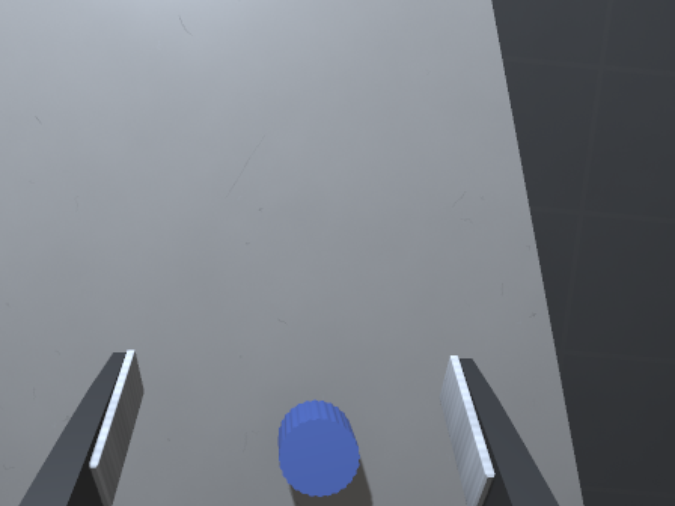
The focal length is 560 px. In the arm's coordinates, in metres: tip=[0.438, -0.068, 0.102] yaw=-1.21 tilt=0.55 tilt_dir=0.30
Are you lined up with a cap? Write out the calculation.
Cap: at (317, 449)
Going straight down, the gripper lands at: (284, 311)
Offset right in the image ≈ 0.013 m
Offset up in the image ≈ -0.051 m
Image right, in the arm's axes = (cos(yaw), sin(yaw)) = (cos(-1.21), sin(-1.21)) = (0.353, -0.936)
Image up, in the arm's axes = (-sin(yaw), cos(yaw)) = (0.936, 0.353)
Move = offset right × image right + offset up × image up = 0.013 × (0.353, -0.936) + (-0.051) × (0.936, 0.353) = (-0.043, -0.030) m
New position = tip + move = (0.438, -0.068) + (-0.043, -0.030) = (0.395, -0.098) m
Length of the move = √((-0.043)² + (-0.030)²) = 0.052 m
Lined up (within 0.02 m)? 0.052 ≥ 0.02, so no
